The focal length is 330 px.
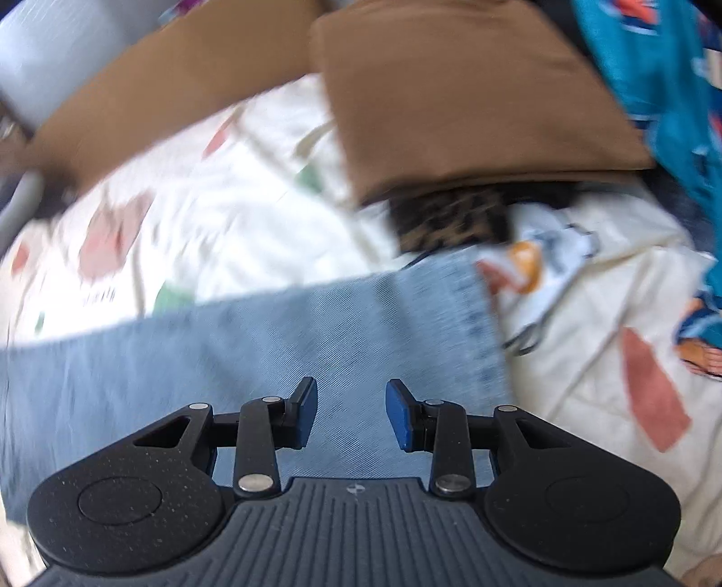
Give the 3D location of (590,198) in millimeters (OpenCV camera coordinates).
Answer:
(205, -100, 230)

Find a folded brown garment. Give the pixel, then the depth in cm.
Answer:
[474, 90], 20.1 cm

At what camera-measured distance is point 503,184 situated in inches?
8.77

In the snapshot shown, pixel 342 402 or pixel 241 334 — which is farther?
pixel 241 334

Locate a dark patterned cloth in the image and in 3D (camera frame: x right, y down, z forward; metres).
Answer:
(451, 216), at (0.071, -0.071, 0.237)

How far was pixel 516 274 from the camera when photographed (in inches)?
8.76

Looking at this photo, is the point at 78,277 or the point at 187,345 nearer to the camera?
the point at 187,345

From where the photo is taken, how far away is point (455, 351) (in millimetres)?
211

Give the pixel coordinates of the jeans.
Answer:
(342, 325)

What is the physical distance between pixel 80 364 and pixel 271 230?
0.292m

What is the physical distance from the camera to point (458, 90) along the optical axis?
0.203m

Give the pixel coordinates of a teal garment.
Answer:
(667,90)

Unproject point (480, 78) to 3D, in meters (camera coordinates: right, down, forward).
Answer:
(0.096, -0.180, 0.201)

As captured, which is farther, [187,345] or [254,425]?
[187,345]

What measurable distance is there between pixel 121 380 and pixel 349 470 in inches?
9.65

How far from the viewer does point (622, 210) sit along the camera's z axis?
8.56 inches

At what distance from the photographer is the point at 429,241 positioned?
0.235m

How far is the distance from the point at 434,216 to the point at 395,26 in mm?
189

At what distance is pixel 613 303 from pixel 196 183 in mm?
469

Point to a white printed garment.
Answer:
[555,252]

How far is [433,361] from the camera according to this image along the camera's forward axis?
8.45 inches

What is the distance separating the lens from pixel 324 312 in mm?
247
